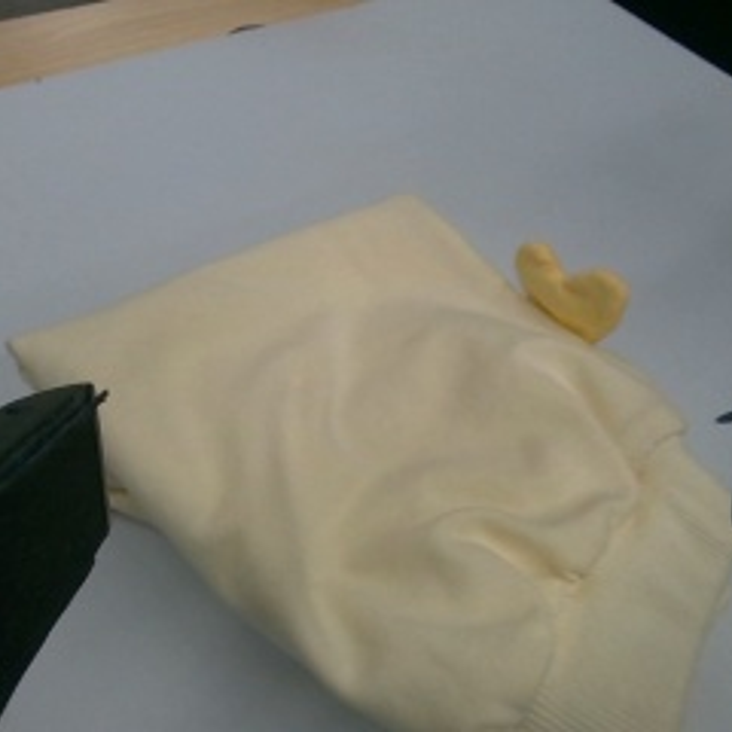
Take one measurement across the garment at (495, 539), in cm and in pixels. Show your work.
True size ≈ 18.2 cm
Edges: (183, 279), (682, 695)
Size in pixels = √((682 − 183)² + (695 − 279)²) = 650 px
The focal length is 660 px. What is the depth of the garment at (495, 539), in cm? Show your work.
Distance from the camera = focal length × true size ÷ size in pixels = 660 × 18.2 ÷ 650 = 18.5 cm
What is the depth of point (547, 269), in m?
0.23
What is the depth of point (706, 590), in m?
0.15
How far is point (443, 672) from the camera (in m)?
0.14
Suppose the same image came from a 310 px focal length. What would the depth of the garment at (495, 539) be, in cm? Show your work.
Distance from the camera = focal length × true size ÷ size in pixels = 310 × 18.2 ÷ 650 = 8.7 cm
